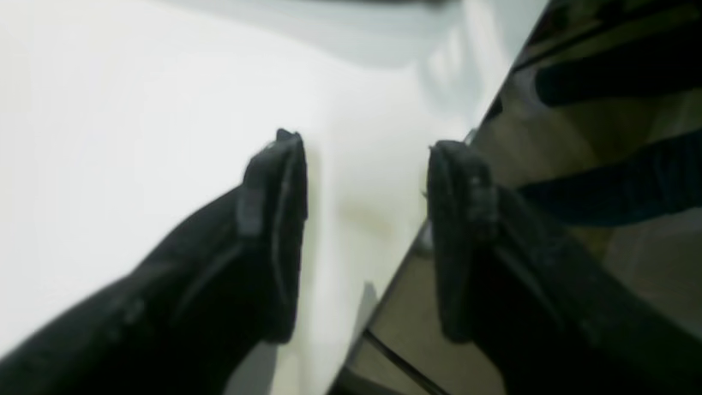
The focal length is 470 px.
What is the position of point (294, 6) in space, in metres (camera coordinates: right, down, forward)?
(-0.017, -0.058, 0.144)

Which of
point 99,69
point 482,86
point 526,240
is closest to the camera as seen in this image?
point 526,240

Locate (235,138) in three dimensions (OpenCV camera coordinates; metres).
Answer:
(-0.031, -0.016, 0.128)

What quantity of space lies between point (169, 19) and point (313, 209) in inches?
2.49

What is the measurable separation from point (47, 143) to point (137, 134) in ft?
0.06

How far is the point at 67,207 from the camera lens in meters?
0.11

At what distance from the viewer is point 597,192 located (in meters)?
0.83

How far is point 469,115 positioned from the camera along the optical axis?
176 mm

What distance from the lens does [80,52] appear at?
11.3 cm

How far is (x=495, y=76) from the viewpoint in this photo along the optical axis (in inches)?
7.36

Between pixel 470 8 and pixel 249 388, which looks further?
pixel 470 8

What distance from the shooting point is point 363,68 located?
0.505 feet

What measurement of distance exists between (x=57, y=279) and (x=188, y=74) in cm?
5.8

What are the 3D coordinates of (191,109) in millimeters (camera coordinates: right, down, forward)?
(-41, -23, 124)

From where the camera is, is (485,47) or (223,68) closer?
(223,68)

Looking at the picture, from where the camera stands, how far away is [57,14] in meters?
0.11

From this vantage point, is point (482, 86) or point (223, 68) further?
point (482, 86)

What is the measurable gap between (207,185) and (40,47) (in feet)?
0.15

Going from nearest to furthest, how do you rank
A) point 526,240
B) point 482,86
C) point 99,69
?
point 526,240 → point 99,69 → point 482,86

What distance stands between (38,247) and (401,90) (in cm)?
11.3

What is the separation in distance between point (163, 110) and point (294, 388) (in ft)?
0.27

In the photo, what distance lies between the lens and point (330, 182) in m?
0.14

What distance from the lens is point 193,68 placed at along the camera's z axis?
12.6 cm
